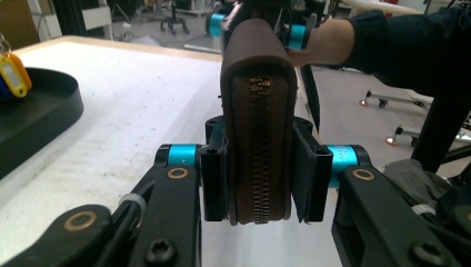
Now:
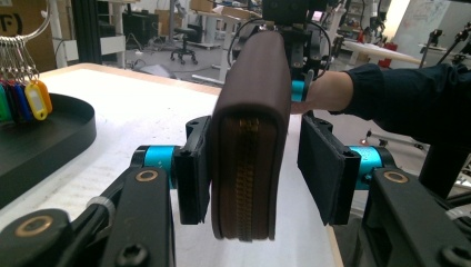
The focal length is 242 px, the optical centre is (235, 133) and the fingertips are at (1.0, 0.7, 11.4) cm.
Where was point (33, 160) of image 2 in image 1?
[16, 139]
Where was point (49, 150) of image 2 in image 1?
[33, 128]
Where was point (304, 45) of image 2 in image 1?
out of view
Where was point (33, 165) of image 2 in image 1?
[16, 142]
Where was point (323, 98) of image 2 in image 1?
[322, 49]
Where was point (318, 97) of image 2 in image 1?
[317, 48]
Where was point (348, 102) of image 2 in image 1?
[348, 54]
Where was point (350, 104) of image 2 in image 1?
[351, 55]
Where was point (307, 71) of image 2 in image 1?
[309, 15]
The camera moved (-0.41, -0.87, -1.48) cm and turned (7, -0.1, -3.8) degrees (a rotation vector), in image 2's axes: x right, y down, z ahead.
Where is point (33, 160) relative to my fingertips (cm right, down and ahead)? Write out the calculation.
In image 1: (16, 139)
Lens distortion: small
Without the rotation = (16, 139) rotated by (-7, 0.1, 3.8) degrees = (14, 154)
Shift in x = 14 - 33 = -19 px
Pixels from centre = 14 - 235 = -221 px
Depth = (focal length * move right - pixels from centre * move ahead) / shift = (242 * (-0.41) - (-221) * (-1.48)) / (-19) = (-99.22 - 327.08) / (-19) = -426.3 / (-19) = 22.4 cm
Right of the camera ≈ -18.9 cm
Down from the camera ≈ 2.5 cm
Offset = (right, down, depth) - fingertips = (-18.9, 2.5, 22.4) - (1.0, 0.7, 11.4) = (-19.9, 1.8, 11.0) cm
Would the fingertips close on that exact spot? no
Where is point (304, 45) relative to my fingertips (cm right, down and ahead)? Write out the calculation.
In image 1: out of view, so can't triangulate
Estimated depth ≈ 23.7 cm
Right of the camera = (x - centre x) * depth / focal length = (304 - 235) * 23.7 / 242 = 6.8 cm
Down from the camera = (y - centre y) * depth / focal length = (45 - 133) * 23.7 / 242 = -8.6 cm
Offset = (right, down, depth) - fingertips = (6.8, -8.6, 23.7) - (1.0, 0.7, 11.4) = (5.8, -9.3, 12.3) cm
Would the fingertips close on that exact spot? no
